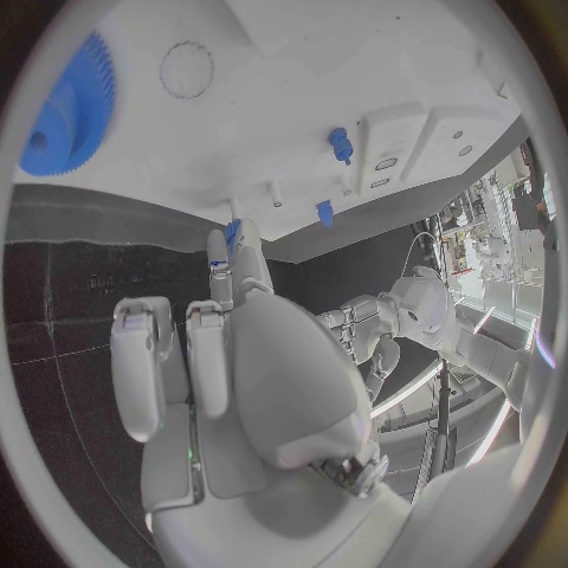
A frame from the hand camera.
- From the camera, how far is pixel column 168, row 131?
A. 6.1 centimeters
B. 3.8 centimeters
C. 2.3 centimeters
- A. 6.1 centimeters
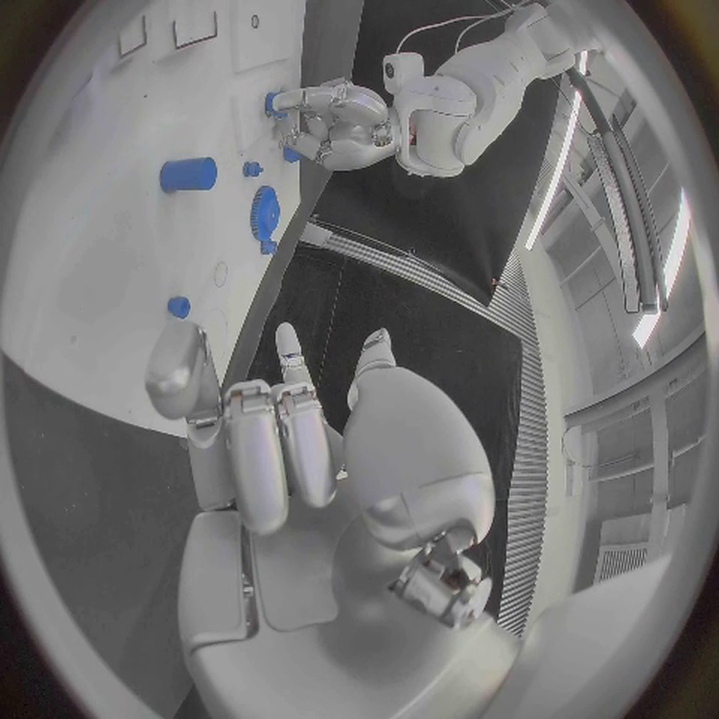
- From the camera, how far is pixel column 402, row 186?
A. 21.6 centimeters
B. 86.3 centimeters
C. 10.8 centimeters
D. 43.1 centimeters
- B. 86.3 centimeters
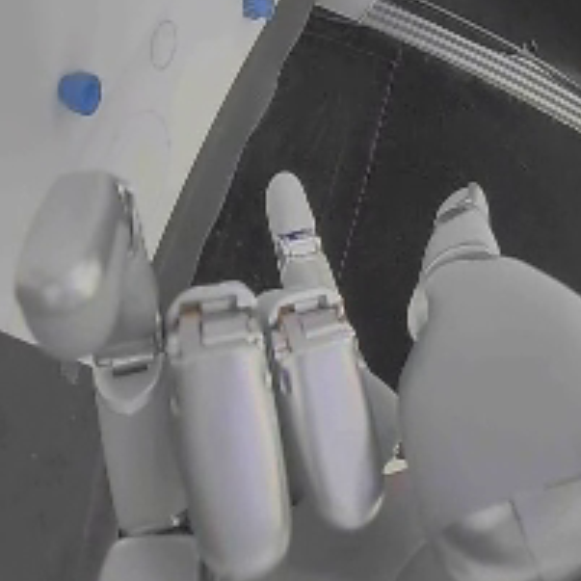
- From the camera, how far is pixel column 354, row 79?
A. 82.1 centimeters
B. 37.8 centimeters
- A. 82.1 centimeters
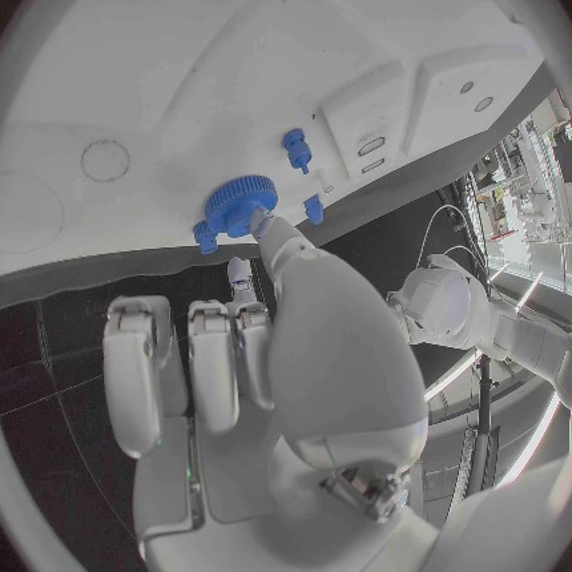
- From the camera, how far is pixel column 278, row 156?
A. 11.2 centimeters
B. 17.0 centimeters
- A. 11.2 centimeters
